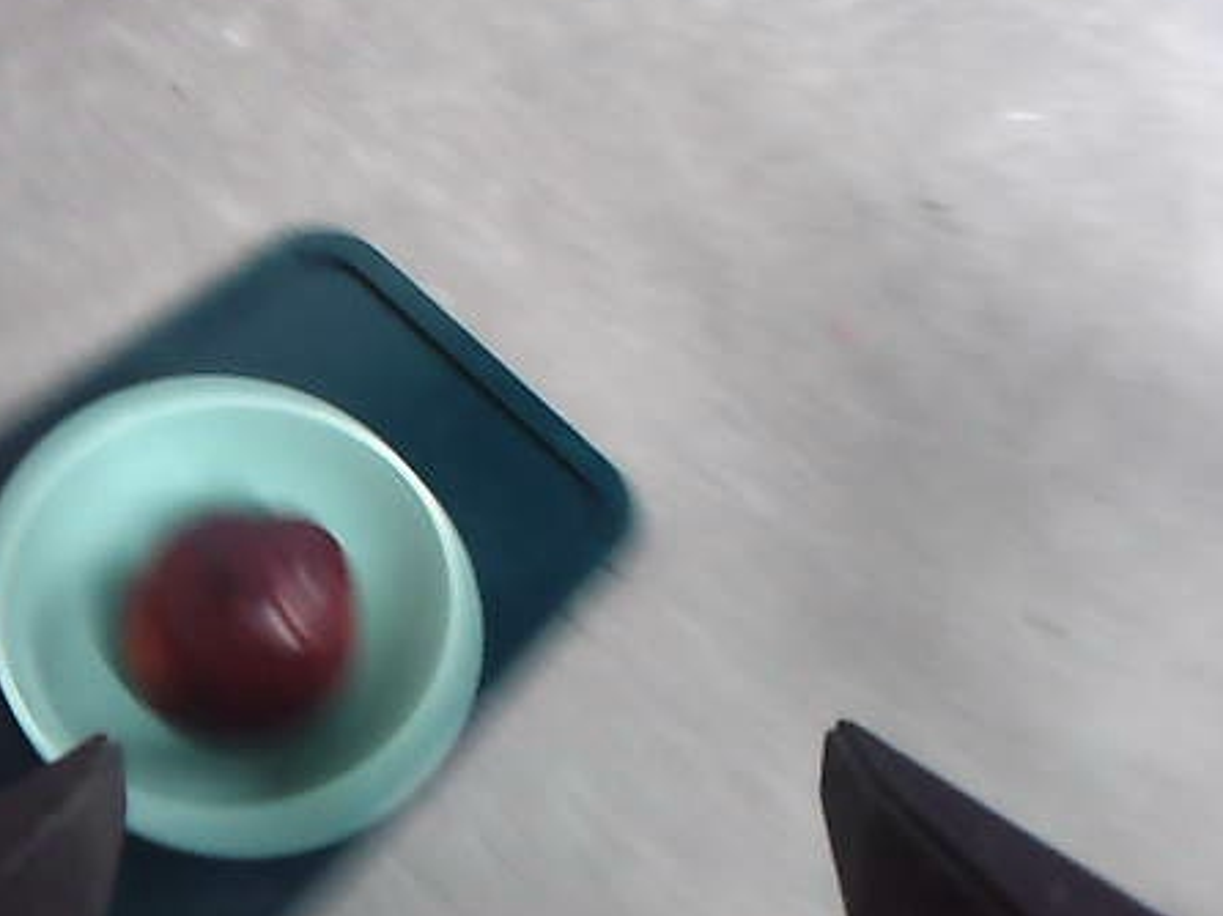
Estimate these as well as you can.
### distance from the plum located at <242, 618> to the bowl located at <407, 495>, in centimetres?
6.1 centimetres

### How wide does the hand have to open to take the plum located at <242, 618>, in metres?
0.062 metres

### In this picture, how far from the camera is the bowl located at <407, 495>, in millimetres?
353 millimetres

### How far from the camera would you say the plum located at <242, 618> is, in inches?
12.5 inches

